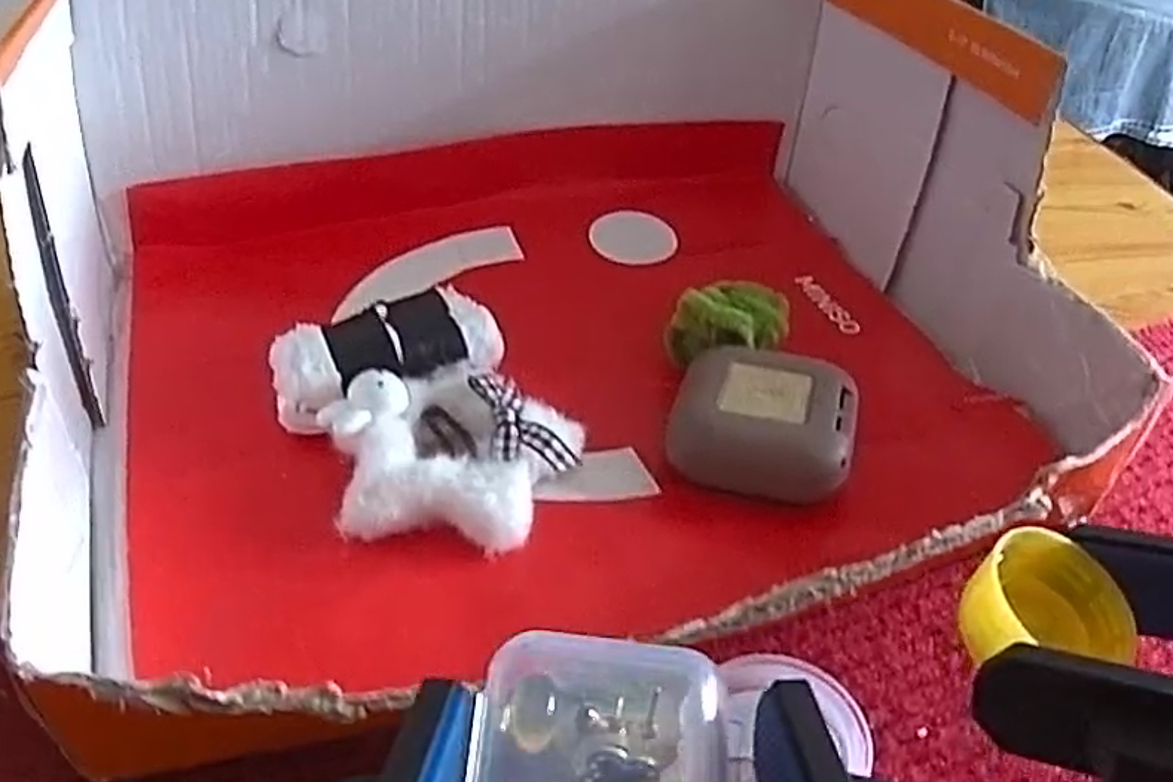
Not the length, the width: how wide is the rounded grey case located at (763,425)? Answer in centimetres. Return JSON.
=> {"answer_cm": 4.8}
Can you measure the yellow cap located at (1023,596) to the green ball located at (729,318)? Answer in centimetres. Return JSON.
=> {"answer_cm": 14.1}
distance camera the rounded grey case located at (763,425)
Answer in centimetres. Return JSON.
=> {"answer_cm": 23.1}
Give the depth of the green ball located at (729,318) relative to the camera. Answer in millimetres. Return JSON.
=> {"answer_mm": 259}
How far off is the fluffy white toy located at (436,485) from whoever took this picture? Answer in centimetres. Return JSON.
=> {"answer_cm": 21.0}
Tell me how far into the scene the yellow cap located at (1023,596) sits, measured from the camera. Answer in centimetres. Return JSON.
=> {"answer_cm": 13.9}
